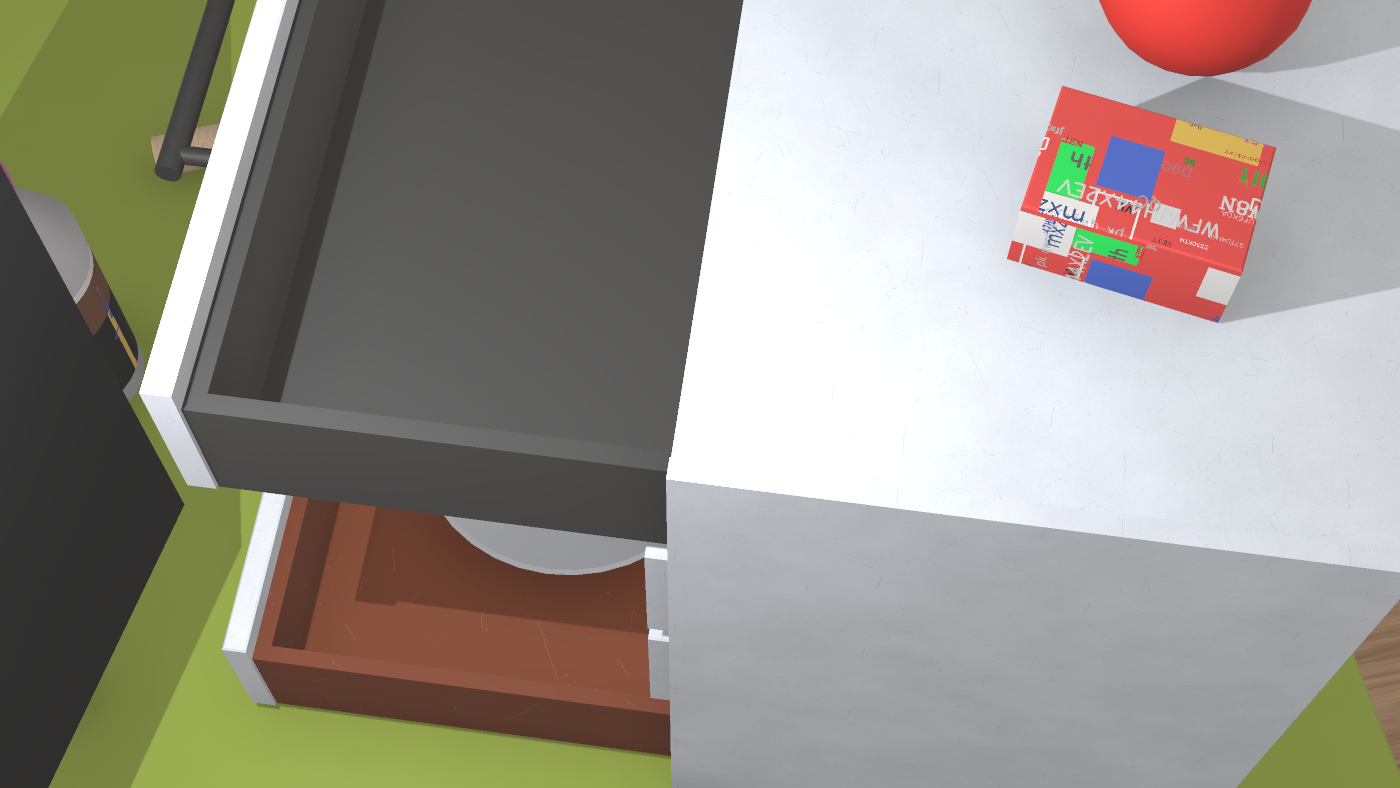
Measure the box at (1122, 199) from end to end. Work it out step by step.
True span ≈ 8.0 cm
Edge pixels: (1032, 173), (1251, 236)
Span in the image = √((1251 − 1032)² + (236 − 173)²) = 228 px
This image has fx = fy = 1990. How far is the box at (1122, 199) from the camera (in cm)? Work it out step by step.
Depth = focal length × true span ÷ span in the image = 1990 × 8.0 ÷ 228 = 69.8 cm
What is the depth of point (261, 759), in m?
1.05
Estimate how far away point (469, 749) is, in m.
1.05
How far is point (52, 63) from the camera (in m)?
1.25
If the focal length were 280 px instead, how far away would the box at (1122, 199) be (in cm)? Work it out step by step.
Depth = focal length × true span ÷ span in the image = 280 × 8.0 ÷ 228 = 9.8 cm
